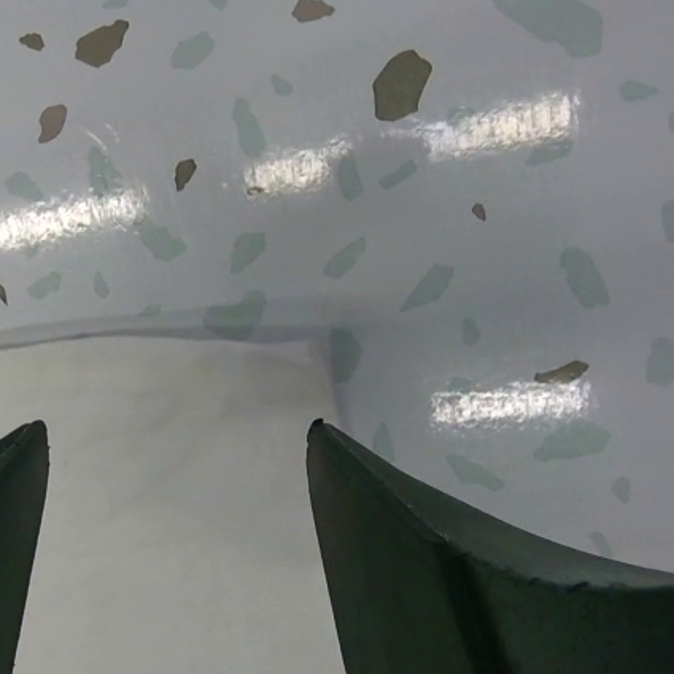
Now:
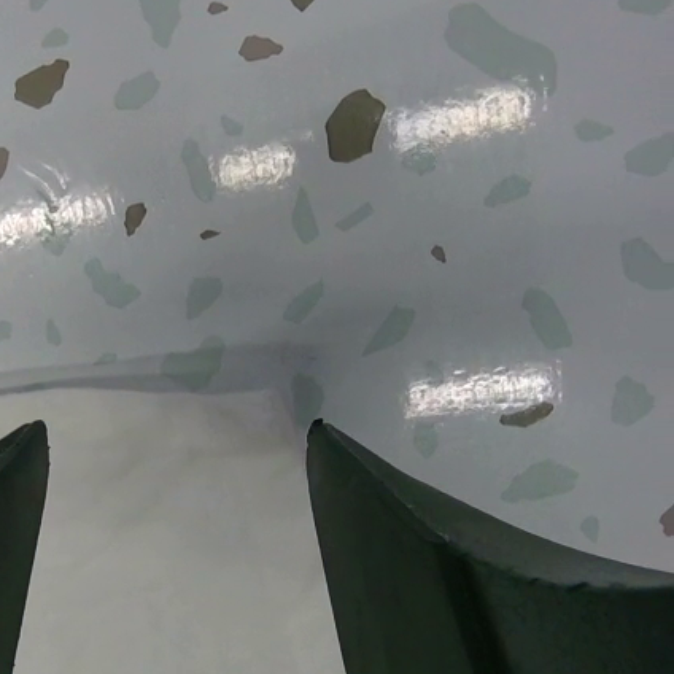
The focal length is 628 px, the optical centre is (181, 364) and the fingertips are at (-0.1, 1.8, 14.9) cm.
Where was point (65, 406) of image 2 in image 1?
[110, 356]
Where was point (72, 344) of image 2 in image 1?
[118, 296]
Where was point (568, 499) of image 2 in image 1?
[600, 460]
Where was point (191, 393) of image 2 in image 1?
[232, 342]
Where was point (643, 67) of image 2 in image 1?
out of view
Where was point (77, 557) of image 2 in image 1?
[108, 508]
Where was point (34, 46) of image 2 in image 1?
[95, 8]
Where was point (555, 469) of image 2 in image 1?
[588, 429]
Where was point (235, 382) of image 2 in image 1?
[275, 334]
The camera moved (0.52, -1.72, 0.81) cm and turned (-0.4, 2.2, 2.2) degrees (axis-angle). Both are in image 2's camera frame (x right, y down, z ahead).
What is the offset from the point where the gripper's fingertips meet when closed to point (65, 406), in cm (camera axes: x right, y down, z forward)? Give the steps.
Match in image 1: (110, 356)
Lens distortion: small
Corrected for the turn = (110, 356) rotated by (0.4, -2.2, -2.2) degrees = (85, 355)
Disparity in y = 355 - 406 = -51 px
Pixels from centre = 355 - 364 = -9 px
Depth = (focal length · move down - pixels from centre · move ahead) / disparity = (628 · (-1.72) - (-9) · 0.81) / (-51) = (-1080.16 - (-7.29)) / (-51) = -1072.87 / (-51) = 21.0 cm
Right of the camera = (x - centre x) · depth / focal length = (65 - 181) · 21.0 / 628 = -3.9 cm
Down from the camera = (y - centre y) · depth / focal length = (406 - 364) · 21.0 / 628 = 1.4 cm
From the fingertips = (right, down, depth) - fingertips = (-3.9, 1.4, 21.0) - (-0.1, 1.8, 14.9) = (-3.8, -0.4, 6.1) cm
Would the fingertips close on that exact spot? no
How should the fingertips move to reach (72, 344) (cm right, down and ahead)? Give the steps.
Match in image 1: (118, 296)
Lens distortion: small
Corrected for the turn = (118, 296) rotated by (0.4, -2.2, -2.2) degrees = (91, 294)
Disparity in y = 294 - 344 = -50 px
Pixels from centre = 294 - 364 = -70 px
Depth = (focal length · move down - pixels from centre · move ahead) / disparity = (628 · (-1.72) - (-70) · 0.81) / (-50) = (-1080.16 - (-56.7)) / (-50) = -1023.46 / (-50) = 20.5 cm
Right of the camera = (x - centre x) · depth / focal length = (72 - 181) · 20.5 / 628 = -3.6 cm
Down from the camera = (y - centre y) · depth / focal length = (344 - 364) · 20.5 / 628 = -0.7 cm
From the fingertips = (right, down, depth) - fingertips = (-3.6, -0.7, 20.5) - (-0.1, 1.8, 14.9) = (-3.5, -2.5, 5.6) cm
Would the fingertips close on that exact spot? no
